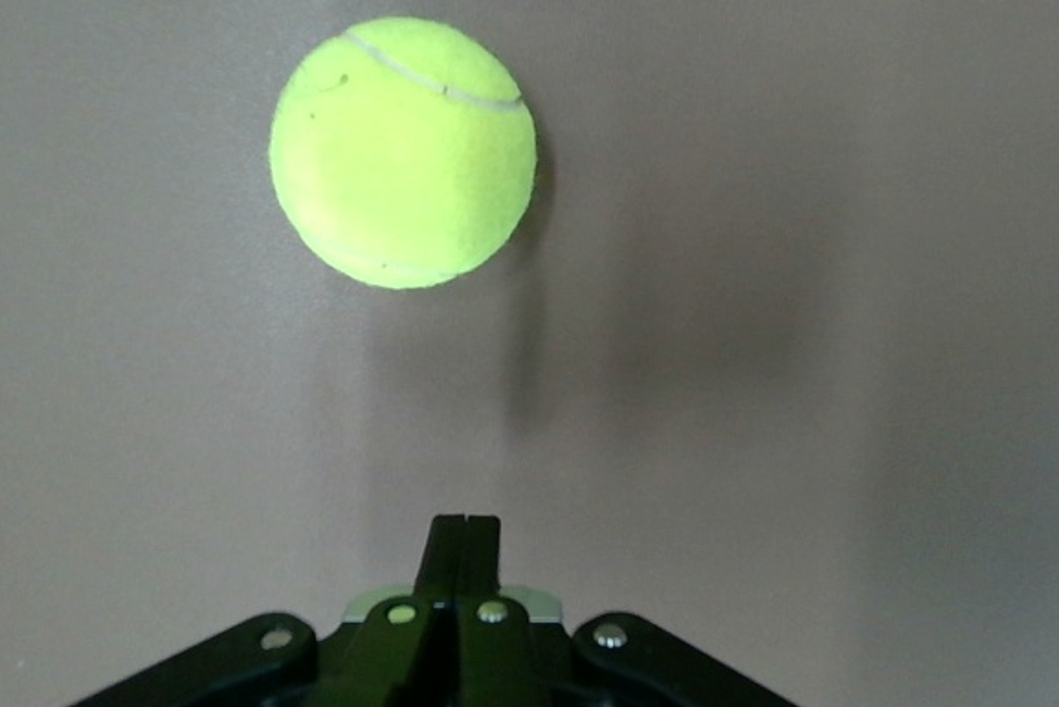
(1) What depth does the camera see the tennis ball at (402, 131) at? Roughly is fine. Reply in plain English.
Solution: Along the camera's viewing axis, the tennis ball at (402, 131) is 15 centimeters out.
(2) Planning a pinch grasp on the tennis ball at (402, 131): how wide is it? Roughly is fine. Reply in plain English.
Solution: To grasp the tennis ball at (402, 131), the gripper must open about 6 centimeters.
